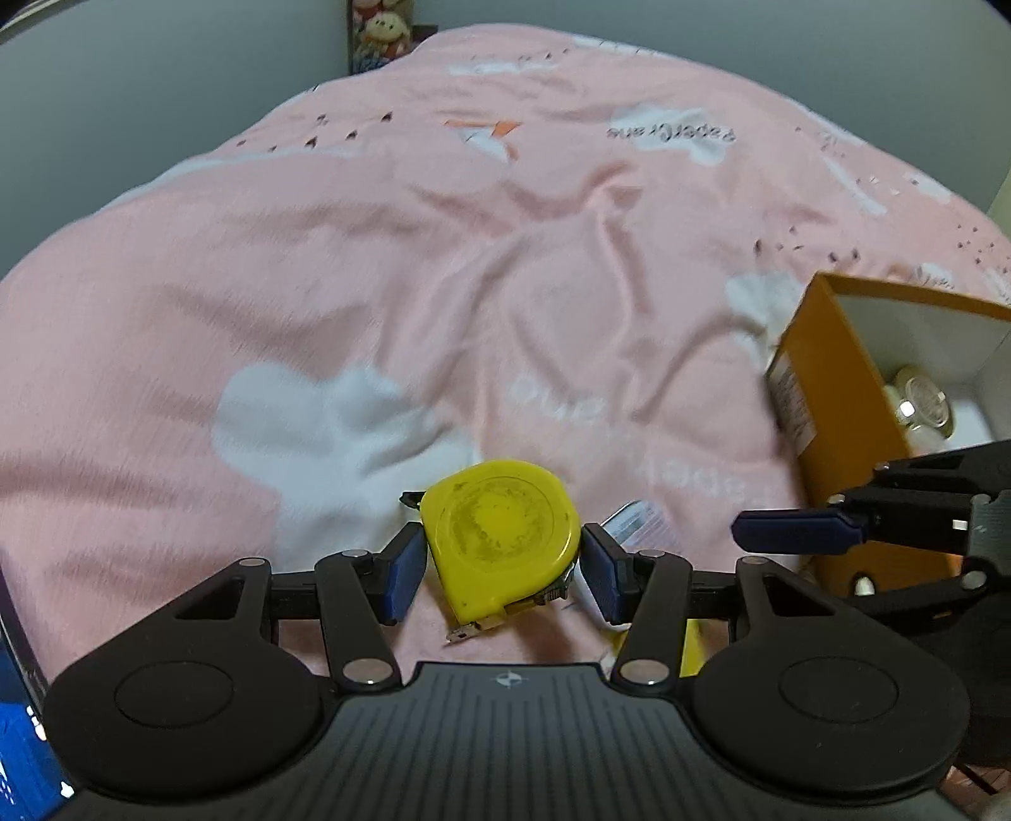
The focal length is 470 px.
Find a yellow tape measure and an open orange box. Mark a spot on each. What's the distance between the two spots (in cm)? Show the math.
Yellow tape measure: pixel (500, 537), depth: about 14.2 cm
Open orange box: pixel (816, 392), depth: about 24.9 cm
Offset in the image plane: about 20.2 cm
Depth offset = 24.9 - 14.2 = 10.7 cm
Distance = sqrt(offset in the image plane^2 + depth offset^2) = sqrt(20.2^2 + 10.7^2) = 22.9 cm
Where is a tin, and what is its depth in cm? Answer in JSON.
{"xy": [639, 525], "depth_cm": 21.7}
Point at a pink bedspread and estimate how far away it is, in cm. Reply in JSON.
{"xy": [443, 285], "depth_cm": 24.3}
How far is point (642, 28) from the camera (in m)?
1.366
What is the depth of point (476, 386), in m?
0.237
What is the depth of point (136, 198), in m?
0.154
